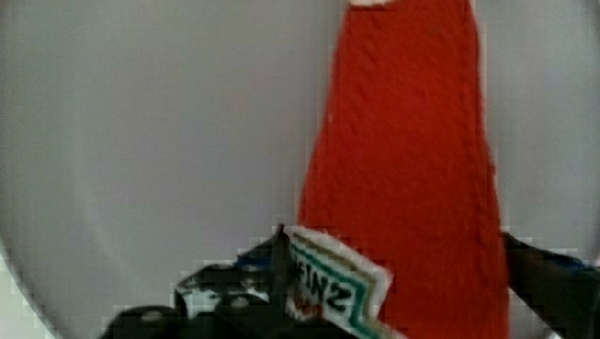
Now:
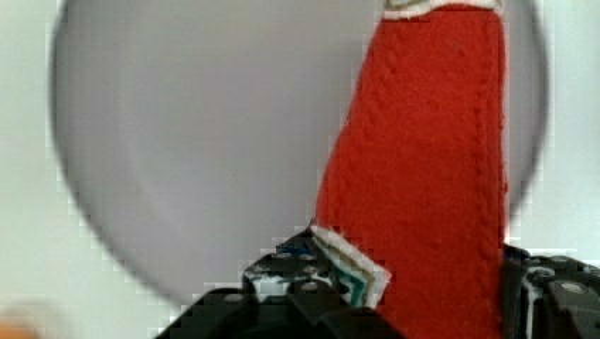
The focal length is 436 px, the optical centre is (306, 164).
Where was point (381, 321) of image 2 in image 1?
on the gripper
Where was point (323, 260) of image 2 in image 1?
on the gripper
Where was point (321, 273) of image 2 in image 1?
on the gripper
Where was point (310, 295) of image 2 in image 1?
on the gripper
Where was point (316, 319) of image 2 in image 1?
on the gripper
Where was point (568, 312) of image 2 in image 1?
on the gripper
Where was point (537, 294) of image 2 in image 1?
on the gripper
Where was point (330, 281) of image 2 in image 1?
on the gripper
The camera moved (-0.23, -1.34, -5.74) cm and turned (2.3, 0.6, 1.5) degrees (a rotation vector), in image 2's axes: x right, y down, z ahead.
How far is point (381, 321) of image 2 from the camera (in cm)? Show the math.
Match in image 1: it moves with the camera, so can't triangulate
Depth by eye ≈ 8.6 cm
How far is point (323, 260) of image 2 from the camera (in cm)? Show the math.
Match in image 1: it moves with the camera, so can't triangulate
Depth by eye ≈ 13.0 cm
